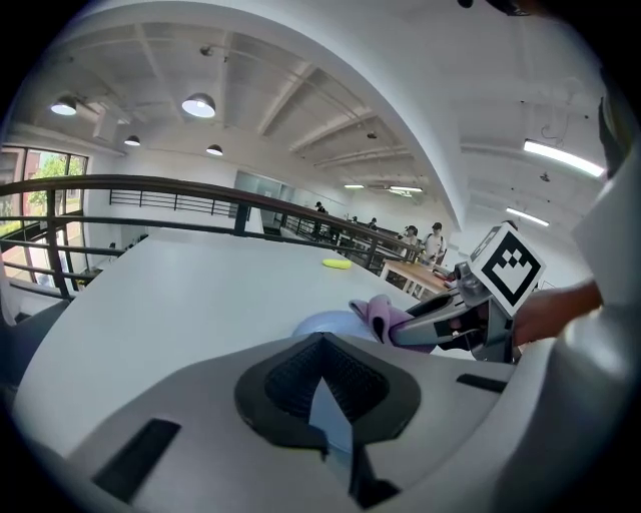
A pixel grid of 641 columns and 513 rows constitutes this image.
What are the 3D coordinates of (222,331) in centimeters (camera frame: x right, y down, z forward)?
(-15.5, 11.5, 20.2)

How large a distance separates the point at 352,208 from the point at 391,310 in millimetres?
6854

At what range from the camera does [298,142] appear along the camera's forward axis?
190.20 inches

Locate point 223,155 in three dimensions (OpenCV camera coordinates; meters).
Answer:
(-3.439, -3.673, 4.220)

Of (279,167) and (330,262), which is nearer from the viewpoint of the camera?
(330,262)

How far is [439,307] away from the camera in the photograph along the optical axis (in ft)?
0.586

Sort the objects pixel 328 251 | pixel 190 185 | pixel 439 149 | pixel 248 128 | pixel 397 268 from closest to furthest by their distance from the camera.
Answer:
pixel 190 185 < pixel 328 251 < pixel 397 268 < pixel 439 149 < pixel 248 128

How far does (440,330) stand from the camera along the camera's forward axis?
0.131m

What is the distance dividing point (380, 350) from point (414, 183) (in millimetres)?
6034

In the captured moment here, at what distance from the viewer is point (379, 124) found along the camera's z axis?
267.6cm

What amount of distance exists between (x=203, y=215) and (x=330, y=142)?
16.340ft

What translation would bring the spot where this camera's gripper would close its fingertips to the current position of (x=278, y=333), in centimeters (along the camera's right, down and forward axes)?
(-8.0, 7.5, 13.2)

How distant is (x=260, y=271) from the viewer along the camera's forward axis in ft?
1.467

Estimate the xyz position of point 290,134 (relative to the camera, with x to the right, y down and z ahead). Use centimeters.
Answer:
(-104.2, -437.3, 439.1)

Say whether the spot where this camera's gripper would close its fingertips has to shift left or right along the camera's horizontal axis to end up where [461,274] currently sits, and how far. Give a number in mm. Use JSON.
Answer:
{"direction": "right", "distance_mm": 171}

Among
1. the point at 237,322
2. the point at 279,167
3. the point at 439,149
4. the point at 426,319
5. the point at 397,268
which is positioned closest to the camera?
the point at 426,319

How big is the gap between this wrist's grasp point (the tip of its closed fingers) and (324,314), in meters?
0.179

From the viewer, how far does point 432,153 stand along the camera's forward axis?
1575 millimetres

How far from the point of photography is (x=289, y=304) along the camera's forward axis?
33.5cm

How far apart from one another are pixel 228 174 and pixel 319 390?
21.686 ft

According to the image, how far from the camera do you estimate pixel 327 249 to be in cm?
106.8

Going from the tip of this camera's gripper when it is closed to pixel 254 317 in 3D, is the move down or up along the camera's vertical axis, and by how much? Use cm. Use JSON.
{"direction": "down", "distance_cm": 5.6}

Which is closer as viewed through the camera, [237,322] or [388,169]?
[237,322]

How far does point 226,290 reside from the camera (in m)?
0.303

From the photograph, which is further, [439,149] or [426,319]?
[439,149]

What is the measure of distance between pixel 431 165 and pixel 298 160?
5.559 metres

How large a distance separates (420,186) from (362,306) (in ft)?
19.825
